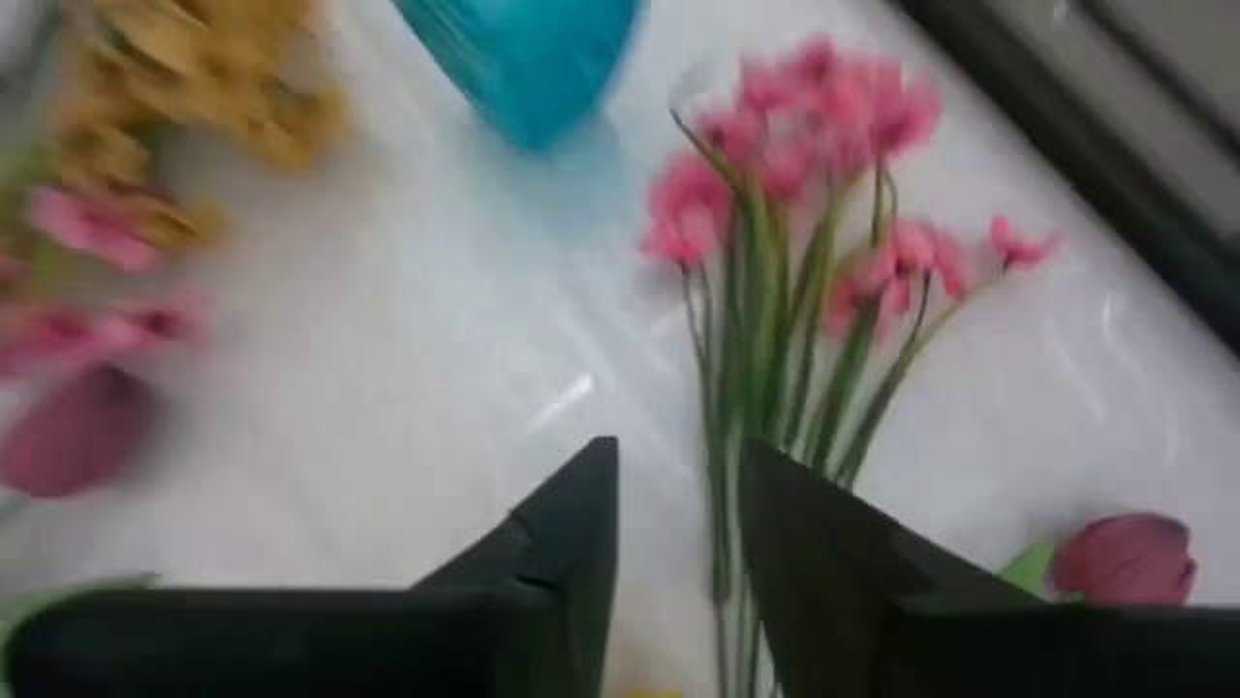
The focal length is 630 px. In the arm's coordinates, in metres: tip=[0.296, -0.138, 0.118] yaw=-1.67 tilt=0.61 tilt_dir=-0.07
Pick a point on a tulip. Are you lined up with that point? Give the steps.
Tulip: pixel (1120, 563)
Spot straight below the gripper: (658, 484)
Gap right in the image ≈ 0.152 m
Gap up in the image ≈ -0.026 m
Image right, in the arm's axes = (cos(yaw), sin(yaw)) = (cos(-1.67), sin(-1.67)) = (-0.099, -0.995)
Image up, in the arm's axes = (-sin(yaw), cos(yaw)) = (0.995, -0.099)
Move = gap right × image right + gap up × image up = 0.152 × (-0.099, -0.995) + (-0.026) × (0.995, -0.099) = (-0.041, -0.149) m
New position = tip + move = (0.296, -0.138) + (-0.041, -0.149) = (0.255, -0.287) m
Length of the move = √((-0.041)² + (-0.149)²) = 0.155 m
Lined up (within 0.02 m)? 0.155 ≥ 0.02, so no
